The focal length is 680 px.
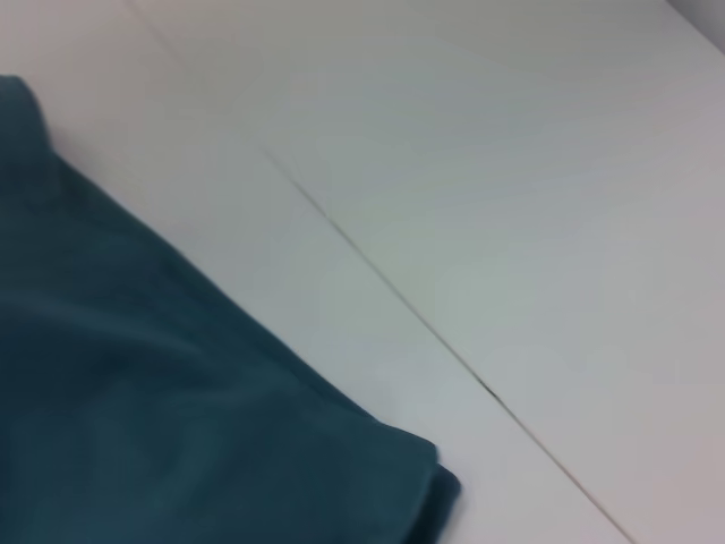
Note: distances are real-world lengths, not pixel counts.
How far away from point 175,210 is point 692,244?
0.375m

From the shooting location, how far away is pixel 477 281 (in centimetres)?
38.5

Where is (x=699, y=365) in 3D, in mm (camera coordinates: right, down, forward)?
(205, 56, 430)

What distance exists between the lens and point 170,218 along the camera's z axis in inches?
12.56

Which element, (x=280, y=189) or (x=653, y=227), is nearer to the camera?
(x=280, y=189)

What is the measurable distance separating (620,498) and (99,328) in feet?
0.846

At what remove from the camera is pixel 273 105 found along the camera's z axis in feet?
1.282

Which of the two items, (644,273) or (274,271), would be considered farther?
(644,273)

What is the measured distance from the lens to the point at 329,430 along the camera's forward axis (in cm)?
27.4

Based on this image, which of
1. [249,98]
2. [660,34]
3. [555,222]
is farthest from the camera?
[660,34]

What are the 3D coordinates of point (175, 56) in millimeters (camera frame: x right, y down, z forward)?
(-106, -120, 379)

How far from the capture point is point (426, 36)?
0.503 metres

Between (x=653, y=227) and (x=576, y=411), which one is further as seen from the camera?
(x=653, y=227)

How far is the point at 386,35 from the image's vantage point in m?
0.481

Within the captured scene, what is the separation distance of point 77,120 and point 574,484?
29.5 centimetres

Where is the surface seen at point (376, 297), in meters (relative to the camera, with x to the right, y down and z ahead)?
(0.004, 0.011, 0.347)

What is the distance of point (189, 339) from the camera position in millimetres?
278

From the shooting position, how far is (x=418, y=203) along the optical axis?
15.74 inches

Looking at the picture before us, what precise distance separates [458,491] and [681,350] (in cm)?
21.0

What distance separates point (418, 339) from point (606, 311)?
0.469 feet

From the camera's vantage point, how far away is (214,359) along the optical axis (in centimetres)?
27.7

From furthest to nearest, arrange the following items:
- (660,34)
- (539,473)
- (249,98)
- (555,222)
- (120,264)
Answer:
(660,34) → (555,222) → (249,98) → (539,473) → (120,264)

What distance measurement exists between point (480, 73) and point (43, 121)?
317mm
